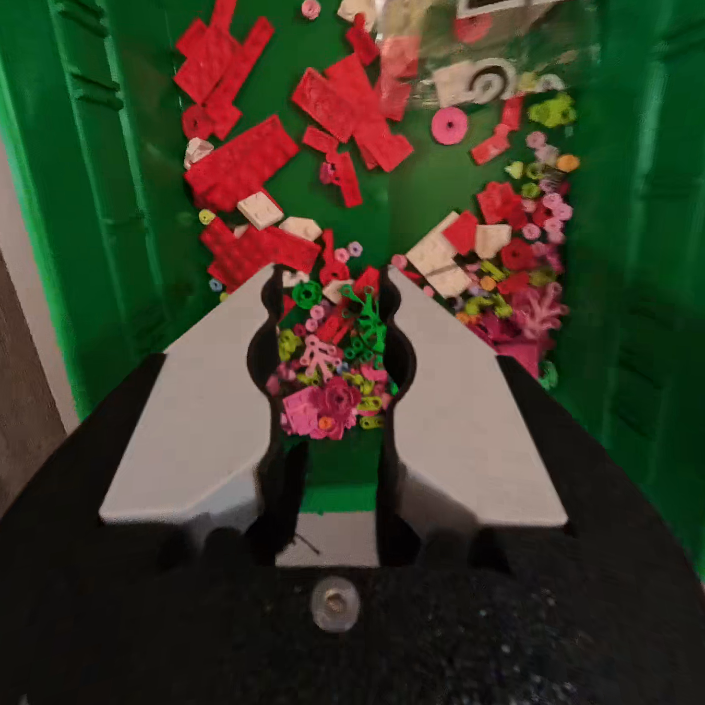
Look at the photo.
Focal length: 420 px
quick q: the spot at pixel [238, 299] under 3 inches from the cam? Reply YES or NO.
NO

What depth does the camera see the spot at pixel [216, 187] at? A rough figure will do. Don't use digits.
seven inches

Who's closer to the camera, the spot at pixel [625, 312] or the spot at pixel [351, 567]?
the spot at pixel [351, 567]

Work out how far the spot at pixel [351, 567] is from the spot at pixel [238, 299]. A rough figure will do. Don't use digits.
three inches

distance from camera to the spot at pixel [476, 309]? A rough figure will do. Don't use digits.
nine inches

